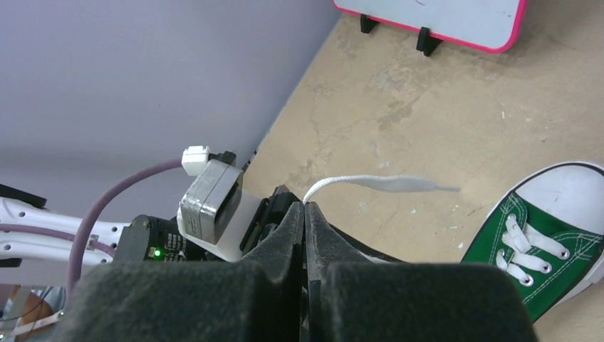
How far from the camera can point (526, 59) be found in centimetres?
34.8

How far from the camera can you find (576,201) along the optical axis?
24.4cm

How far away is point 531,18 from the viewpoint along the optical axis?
0.36 m

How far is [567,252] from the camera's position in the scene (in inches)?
9.33

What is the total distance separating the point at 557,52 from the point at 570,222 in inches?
7.82

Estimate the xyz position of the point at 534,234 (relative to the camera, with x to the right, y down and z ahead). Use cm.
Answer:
(18.9, 4.9, 25.5)

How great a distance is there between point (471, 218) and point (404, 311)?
354 mm

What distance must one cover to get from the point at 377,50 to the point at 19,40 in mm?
584

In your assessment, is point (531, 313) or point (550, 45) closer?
point (531, 313)

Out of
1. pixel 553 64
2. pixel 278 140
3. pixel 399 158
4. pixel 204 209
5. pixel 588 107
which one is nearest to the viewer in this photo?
pixel 204 209

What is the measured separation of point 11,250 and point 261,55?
535mm

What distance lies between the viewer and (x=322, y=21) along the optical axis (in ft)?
2.27

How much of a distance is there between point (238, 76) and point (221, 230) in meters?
0.54

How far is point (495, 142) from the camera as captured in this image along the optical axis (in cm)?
34.5

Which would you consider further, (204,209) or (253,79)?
(253,79)

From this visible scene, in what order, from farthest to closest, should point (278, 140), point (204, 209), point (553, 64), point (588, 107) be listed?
point (278, 140) → point (553, 64) → point (588, 107) → point (204, 209)

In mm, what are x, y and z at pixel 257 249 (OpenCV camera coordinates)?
(-15, 21, 90)

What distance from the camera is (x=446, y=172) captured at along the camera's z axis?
1.234 feet

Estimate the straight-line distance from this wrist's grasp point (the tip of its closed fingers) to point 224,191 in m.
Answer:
0.07

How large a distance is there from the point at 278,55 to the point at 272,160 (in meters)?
0.24

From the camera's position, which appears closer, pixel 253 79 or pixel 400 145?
pixel 400 145

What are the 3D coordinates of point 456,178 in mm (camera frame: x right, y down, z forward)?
(176, 3, 365)

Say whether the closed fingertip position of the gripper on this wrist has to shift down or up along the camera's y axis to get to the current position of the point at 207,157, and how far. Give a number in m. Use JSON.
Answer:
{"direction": "up", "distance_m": 0.028}

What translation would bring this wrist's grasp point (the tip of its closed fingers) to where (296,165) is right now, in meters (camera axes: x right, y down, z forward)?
(-0.020, -0.036, 0.450)

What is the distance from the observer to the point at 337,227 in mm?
474

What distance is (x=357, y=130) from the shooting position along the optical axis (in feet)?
1.67

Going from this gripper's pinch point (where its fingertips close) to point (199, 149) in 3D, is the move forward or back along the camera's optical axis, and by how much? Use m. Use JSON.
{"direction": "forward", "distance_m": 0.068}
